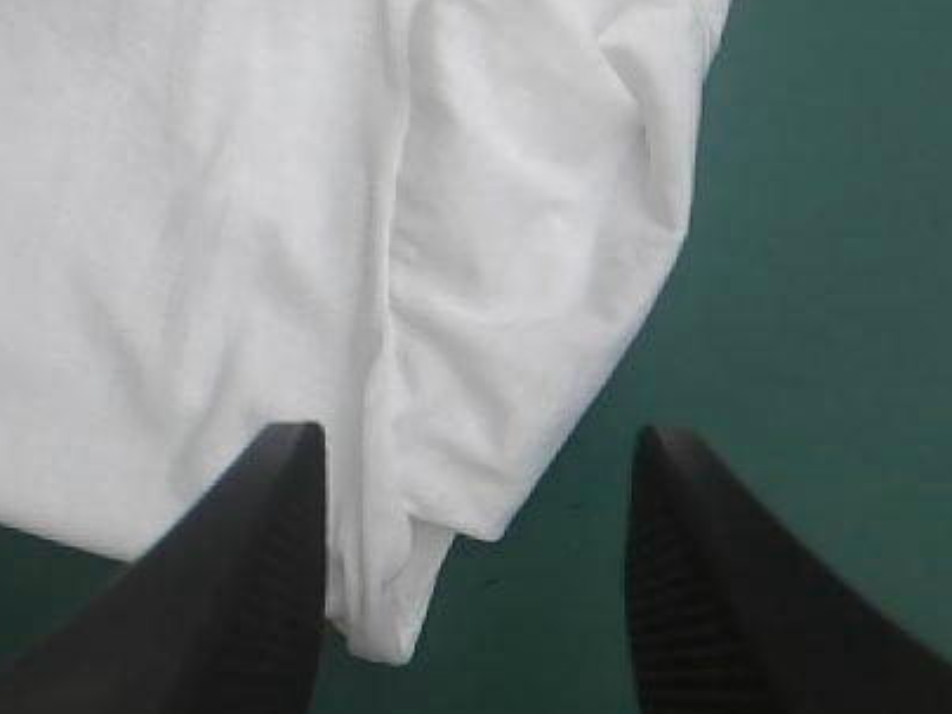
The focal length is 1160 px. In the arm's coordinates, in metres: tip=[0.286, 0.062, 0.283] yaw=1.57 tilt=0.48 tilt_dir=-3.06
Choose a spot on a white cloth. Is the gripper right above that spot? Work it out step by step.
White cloth: pixel (208, 62)
Spot straight below the gripper: (494, 408)
Offset right in the image ~ -0.085 m
Offset up in the image ~ 0.095 m
Image right, in the arm's axes = (cos(yaw), sin(yaw)) = (cos(1.57), sin(1.57)) = (0.001, 1.000)
Image up, in the arm's axes = (-sin(yaw), cos(yaw)) = (-1.000, 0.001)
Move = offset right * image right + offset up * image up = -0.085 * (0.001, 1.000) + 0.095 * (-1.000, 0.001) = (-0.095, -0.085) m
Goal = tip + move = (0.286, 0.062) + (-0.095, -0.085) = (0.191, -0.023) m
Distance to move = sqrt((-0.095)**2 + (-0.085)**2) = 0.127 m
Lined up (within 0.02 m)? 0.127 >= 0.02, so no
